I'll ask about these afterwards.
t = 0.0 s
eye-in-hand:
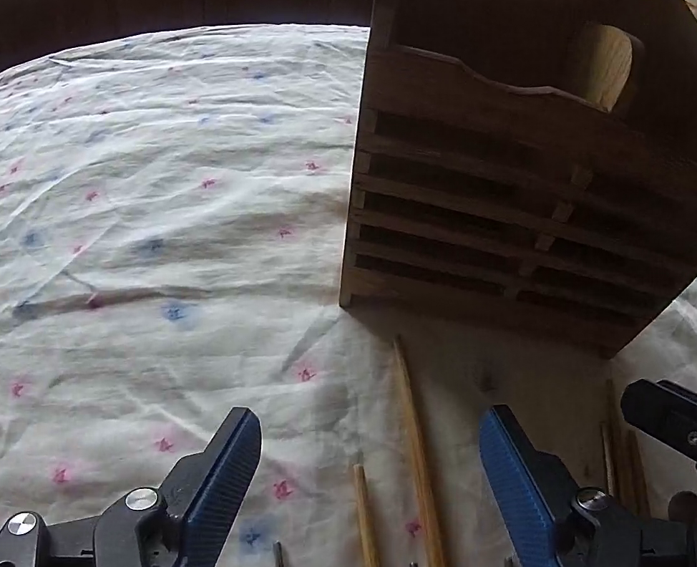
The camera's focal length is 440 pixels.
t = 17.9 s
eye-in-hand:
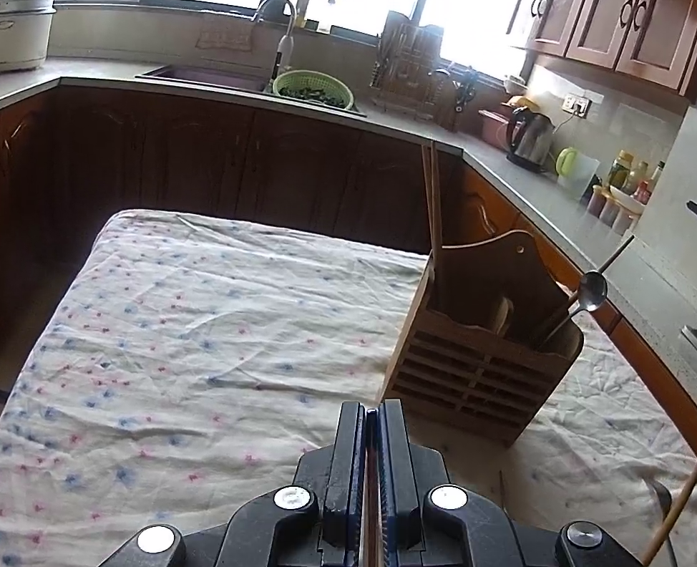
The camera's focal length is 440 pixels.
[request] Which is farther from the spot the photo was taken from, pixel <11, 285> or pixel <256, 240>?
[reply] pixel <11, 285>
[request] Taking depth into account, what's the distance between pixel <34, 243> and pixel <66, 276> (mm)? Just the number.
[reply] 232
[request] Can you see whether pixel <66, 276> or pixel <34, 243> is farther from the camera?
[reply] pixel <66, 276>
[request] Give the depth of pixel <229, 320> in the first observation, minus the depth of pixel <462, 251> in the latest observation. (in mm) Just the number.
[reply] -202
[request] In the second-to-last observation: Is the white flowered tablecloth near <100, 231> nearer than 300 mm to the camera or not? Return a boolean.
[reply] True
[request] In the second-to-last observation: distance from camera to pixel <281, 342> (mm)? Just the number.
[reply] 176
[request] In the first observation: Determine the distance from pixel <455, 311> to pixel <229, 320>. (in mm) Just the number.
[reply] 95
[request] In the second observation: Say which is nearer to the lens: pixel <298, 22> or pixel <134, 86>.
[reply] pixel <134, 86>
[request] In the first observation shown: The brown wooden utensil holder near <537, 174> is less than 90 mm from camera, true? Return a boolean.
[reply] False
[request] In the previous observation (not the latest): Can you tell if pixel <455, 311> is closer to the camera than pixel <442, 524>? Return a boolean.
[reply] False
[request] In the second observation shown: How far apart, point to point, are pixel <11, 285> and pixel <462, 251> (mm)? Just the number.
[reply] 1405
